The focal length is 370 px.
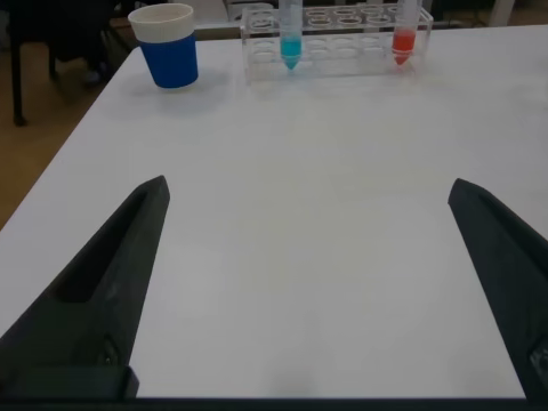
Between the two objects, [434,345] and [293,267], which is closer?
[434,345]

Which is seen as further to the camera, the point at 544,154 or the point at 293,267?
the point at 544,154

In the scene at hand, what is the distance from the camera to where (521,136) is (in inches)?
14.87

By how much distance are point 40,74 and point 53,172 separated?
246.9 cm

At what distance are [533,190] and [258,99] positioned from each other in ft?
1.01

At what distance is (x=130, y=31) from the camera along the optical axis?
111.52 inches

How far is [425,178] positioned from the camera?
0.34m

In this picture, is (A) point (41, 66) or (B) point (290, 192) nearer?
(B) point (290, 192)

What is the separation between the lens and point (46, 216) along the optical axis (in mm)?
327

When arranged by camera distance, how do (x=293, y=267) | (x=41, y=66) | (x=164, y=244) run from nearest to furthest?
(x=293, y=267) → (x=164, y=244) → (x=41, y=66)

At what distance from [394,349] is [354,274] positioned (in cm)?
5.8

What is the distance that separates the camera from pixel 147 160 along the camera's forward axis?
1.245 feet

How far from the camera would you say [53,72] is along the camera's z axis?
221.8 cm

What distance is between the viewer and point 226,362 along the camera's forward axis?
0.737 feet

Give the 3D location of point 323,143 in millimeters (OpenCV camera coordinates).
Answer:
(52, -65, 385)

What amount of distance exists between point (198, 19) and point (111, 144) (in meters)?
1.87

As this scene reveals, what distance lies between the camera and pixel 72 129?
6.028ft

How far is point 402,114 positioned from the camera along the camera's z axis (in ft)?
1.38

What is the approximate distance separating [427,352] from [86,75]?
2.45 m

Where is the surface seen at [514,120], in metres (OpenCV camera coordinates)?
(0.266, -0.094, 0.400)

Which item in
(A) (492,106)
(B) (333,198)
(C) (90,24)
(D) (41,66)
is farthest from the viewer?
(D) (41,66)

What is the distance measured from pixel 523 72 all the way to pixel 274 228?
1.405 feet

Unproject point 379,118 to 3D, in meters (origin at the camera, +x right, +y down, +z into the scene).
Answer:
(0.120, -0.099, 0.416)
